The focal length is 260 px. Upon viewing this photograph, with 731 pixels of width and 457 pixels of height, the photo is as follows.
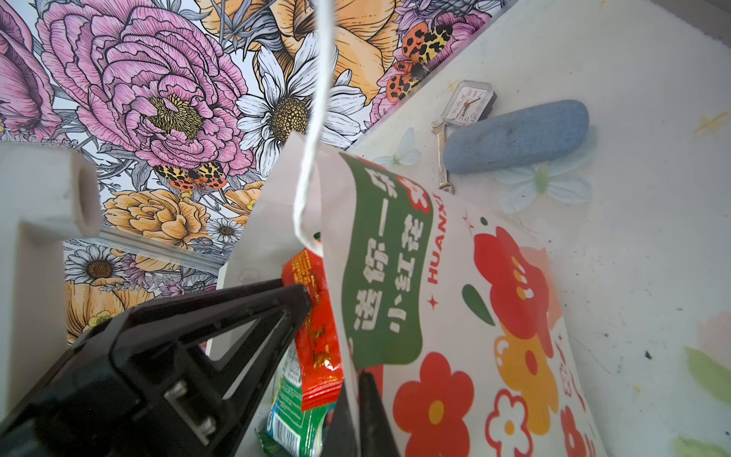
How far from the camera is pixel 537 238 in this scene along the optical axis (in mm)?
285

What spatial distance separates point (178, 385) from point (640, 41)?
0.49 meters

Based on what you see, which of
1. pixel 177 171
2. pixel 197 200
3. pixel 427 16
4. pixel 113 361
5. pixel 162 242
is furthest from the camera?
pixel 162 242

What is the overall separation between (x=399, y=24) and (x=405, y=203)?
1.524ft

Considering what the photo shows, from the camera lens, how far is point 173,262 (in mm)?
862

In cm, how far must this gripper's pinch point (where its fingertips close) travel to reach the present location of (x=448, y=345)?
5.0

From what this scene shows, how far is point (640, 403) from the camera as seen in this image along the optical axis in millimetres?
203

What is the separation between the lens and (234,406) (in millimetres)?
117

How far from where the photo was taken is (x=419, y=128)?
0.46 metres

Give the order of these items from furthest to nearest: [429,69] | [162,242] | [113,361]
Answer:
[162,242] → [429,69] → [113,361]

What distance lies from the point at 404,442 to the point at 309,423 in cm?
8.9

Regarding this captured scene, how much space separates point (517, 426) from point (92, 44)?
70.5 centimetres

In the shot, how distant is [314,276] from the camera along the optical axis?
165 millimetres

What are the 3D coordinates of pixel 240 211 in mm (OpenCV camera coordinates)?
(-354, -86, 769)

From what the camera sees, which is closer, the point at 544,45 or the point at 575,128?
the point at 575,128

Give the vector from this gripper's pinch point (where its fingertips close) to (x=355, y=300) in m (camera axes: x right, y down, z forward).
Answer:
(0.000, -0.030, 0.002)

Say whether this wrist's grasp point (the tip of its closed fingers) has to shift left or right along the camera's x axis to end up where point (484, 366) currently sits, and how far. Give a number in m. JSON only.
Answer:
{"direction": "right", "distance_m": 0.065}

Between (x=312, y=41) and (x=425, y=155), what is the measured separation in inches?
10.69

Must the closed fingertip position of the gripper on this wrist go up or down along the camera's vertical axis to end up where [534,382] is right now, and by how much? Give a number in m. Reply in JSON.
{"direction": "down", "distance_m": 0.028}

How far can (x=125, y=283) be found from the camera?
0.75 metres

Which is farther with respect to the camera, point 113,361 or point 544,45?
point 544,45

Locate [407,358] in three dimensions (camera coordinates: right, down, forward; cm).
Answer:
(2.0, 4.4, 10.4)

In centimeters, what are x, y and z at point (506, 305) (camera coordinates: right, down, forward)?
(9.1, 3.6, 15.8)

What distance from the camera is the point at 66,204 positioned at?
0.10 m

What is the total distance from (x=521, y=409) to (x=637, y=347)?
164 millimetres

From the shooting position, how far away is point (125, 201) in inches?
26.94

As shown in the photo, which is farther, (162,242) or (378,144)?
(162,242)
